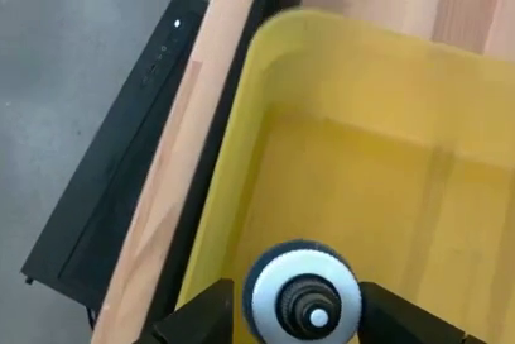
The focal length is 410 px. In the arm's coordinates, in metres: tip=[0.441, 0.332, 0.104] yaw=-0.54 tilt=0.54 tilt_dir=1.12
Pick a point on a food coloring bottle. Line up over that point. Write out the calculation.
Food coloring bottle: pixel (299, 304)
Where the gripper would land: (303, 302)
Gap right in the image ≈ -0.002 m
Gap up in the image ≈ -0.001 m
Image right, in the arm's axes = (cos(yaw), sin(yaw)) = (cos(-0.54), sin(-0.54)) = (0.858, -0.514)
Image up, in the arm's axes = (-sin(yaw), cos(yaw)) = (0.514, 0.858)
Move = gap right * image right + gap up * image up = -0.002 * (0.858, -0.514) + (-0.001) * (0.514, 0.858) = (-0.002, 0.000) m
New position = tip + move = (0.441, 0.332) + (-0.002, 0.000) = (0.439, 0.332) m
Length of the move = sqrt((-0.002)^2 + 0.000^2) = 0.002 m
Lined up before moving (within 0.02 m)? 0.002 < 0.02, so yes
